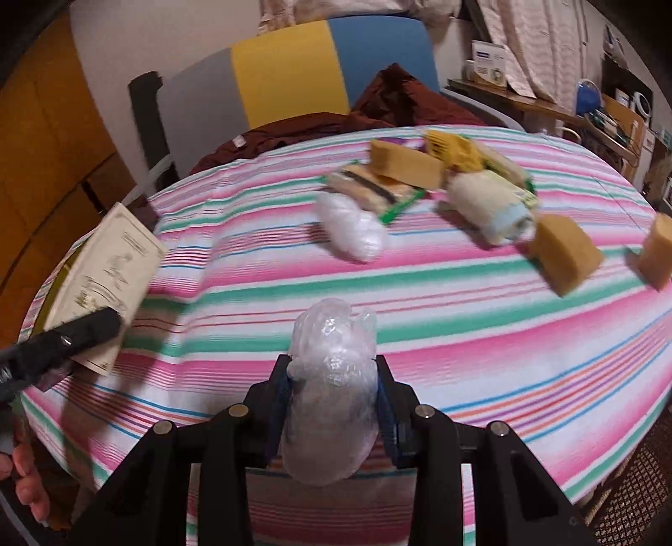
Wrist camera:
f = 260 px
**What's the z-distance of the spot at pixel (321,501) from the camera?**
About 10.1 centimeters.

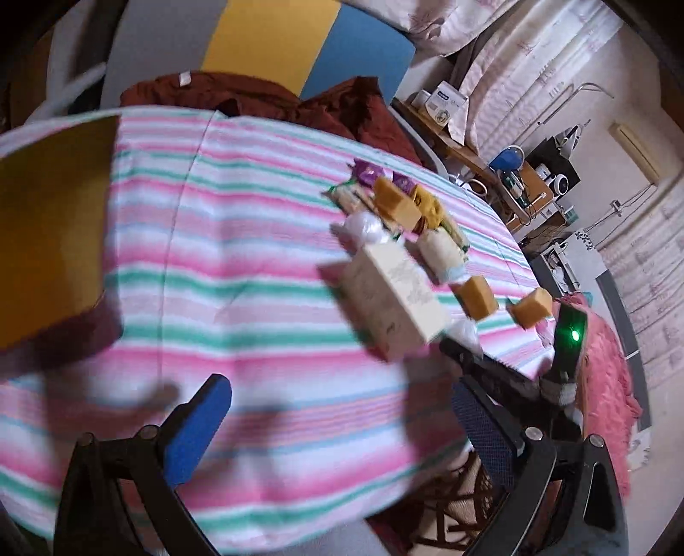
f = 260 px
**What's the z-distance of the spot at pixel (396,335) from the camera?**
About 22.0 centimeters.

